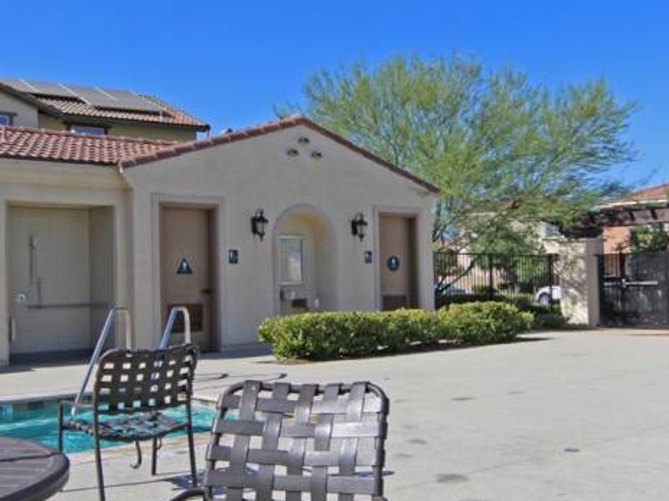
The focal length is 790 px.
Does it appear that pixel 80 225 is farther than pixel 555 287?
No

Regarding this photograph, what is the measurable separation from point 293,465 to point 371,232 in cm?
1567

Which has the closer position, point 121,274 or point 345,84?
point 121,274

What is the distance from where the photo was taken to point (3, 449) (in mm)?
2830

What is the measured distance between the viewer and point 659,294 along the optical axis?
20.4 meters

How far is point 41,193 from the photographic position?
14.5 m

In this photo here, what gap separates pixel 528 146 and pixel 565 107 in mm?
1815

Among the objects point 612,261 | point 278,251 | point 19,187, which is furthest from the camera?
point 612,261

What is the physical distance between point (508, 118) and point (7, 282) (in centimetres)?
1364

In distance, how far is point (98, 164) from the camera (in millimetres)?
14889

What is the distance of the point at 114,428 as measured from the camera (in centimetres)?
560

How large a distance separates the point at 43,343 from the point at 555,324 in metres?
13.4

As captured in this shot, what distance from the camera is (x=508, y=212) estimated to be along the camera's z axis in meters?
22.5

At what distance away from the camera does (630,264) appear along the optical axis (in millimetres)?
21215

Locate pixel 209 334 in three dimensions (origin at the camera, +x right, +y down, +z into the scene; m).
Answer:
(-2.55, 1.73, 16.41)

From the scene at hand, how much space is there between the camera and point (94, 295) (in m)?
15.8

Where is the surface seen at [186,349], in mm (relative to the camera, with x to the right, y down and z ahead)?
(-1047, 701, 5679)

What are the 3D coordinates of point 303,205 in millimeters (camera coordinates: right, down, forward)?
(-679, -1006, 17583)

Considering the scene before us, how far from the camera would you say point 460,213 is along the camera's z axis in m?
22.5

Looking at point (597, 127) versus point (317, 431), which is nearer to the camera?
point (317, 431)

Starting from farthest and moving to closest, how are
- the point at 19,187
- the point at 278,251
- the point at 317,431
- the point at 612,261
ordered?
the point at 612,261 > the point at 278,251 > the point at 19,187 > the point at 317,431

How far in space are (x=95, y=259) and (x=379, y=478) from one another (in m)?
13.9

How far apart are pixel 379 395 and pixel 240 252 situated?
1366cm
